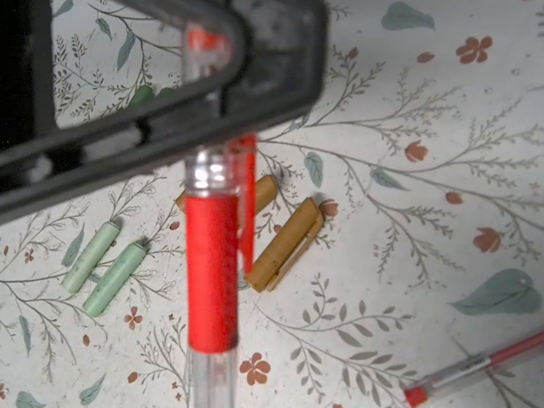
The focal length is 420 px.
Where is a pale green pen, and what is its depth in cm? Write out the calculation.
Position in the image: (93, 252)
Edges: (67, 290), (113, 223)
Size in pixels = √((113 − 67)² + (290 − 223)²) = 81 px
Physical size ≈ 5.7 cm
Distance = focal length × physical size / size in pixels = 420 × 5.7 / 81 = 29.6 cm
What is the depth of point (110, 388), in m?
0.272
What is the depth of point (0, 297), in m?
0.352
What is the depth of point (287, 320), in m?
0.230
